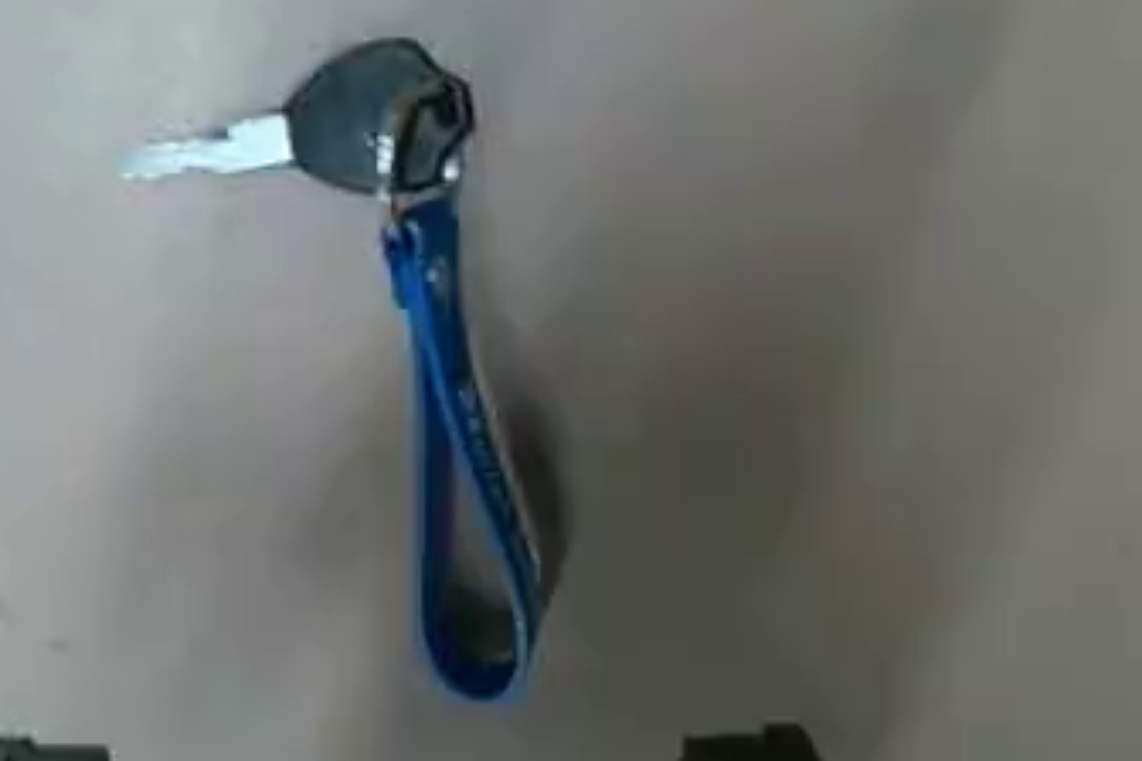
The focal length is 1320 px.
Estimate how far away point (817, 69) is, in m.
0.248
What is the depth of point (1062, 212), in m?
0.256
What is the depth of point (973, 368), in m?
0.262
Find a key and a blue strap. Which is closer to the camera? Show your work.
Key: pixel (331, 130), depth: about 24.2 cm
Blue strap: pixel (477, 640), depth: about 26.9 cm
Depths: 24.2 < 26.9
Closer to the camera: key
